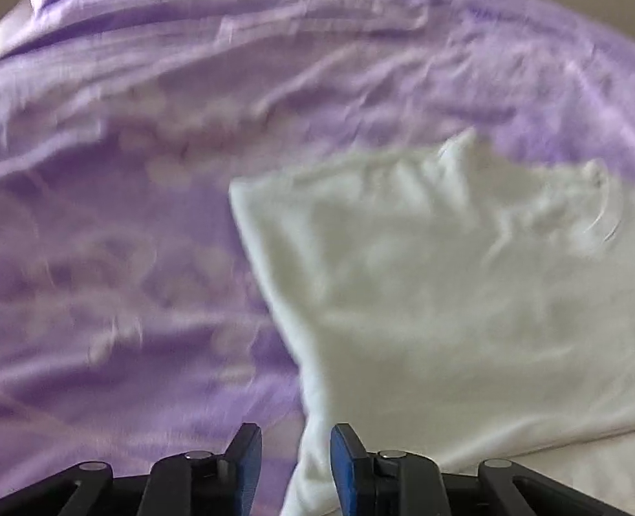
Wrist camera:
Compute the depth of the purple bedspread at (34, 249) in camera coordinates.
It's 24 centimetres away.
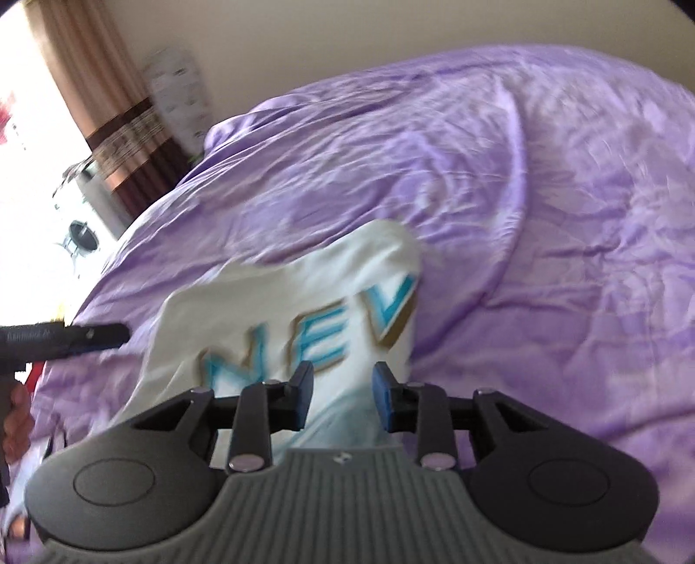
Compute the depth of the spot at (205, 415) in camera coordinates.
It's 7 centimetres away.
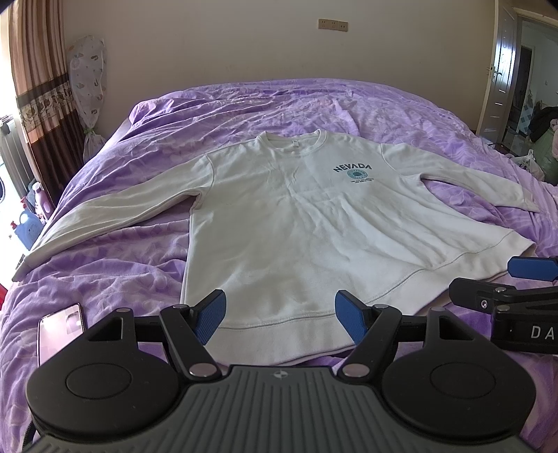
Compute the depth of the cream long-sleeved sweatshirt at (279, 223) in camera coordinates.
It's 43 centimetres away.
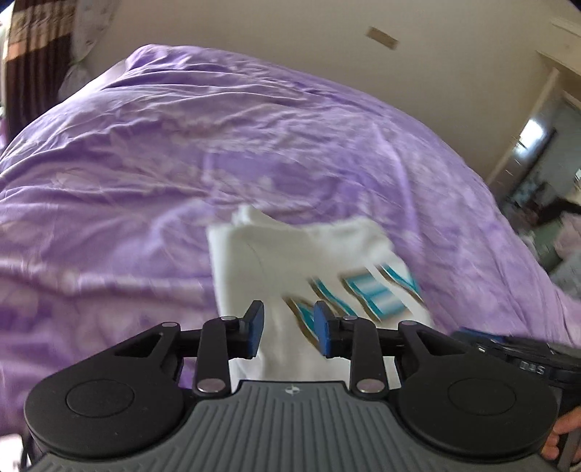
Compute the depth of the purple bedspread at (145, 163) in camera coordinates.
It's 34 centimetres away.
